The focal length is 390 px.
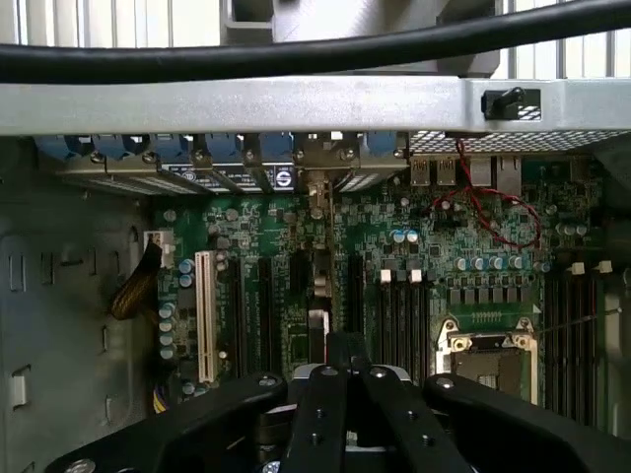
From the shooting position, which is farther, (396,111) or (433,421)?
(396,111)

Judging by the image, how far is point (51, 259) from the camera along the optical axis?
16.4 cm

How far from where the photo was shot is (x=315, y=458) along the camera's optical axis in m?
0.072

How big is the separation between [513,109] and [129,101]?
11.7 cm

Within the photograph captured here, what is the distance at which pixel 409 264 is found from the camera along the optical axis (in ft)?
0.895

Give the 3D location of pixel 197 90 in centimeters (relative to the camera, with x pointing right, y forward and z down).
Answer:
(-3.4, 11.3, -4.4)

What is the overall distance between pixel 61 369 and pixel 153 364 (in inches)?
3.90

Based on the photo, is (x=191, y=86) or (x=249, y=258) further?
(x=249, y=258)

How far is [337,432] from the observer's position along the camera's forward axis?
81mm

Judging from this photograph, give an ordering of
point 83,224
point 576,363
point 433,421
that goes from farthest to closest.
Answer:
point 576,363 → point 83,224 → point 433,421

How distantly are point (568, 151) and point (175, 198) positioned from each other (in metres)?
0.256

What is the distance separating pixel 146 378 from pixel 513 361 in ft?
0.848

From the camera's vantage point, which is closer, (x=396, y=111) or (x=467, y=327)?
(x=396, y=111)

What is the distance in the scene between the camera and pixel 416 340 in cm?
27.3

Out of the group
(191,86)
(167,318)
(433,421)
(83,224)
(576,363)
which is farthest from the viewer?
(576,363)

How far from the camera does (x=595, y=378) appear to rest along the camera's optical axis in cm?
28.4

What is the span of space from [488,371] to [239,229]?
0.205 meters

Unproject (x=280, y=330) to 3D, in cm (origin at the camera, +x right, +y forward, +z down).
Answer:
(-2.4, 27.1, 6.2)

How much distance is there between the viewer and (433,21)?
0.287 meters

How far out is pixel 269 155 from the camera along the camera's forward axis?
6.20 inches

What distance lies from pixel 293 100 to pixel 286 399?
0.087 m

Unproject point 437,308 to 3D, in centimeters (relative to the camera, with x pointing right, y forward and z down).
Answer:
(8.7, 27.6, 4.8)

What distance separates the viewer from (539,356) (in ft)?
0.923
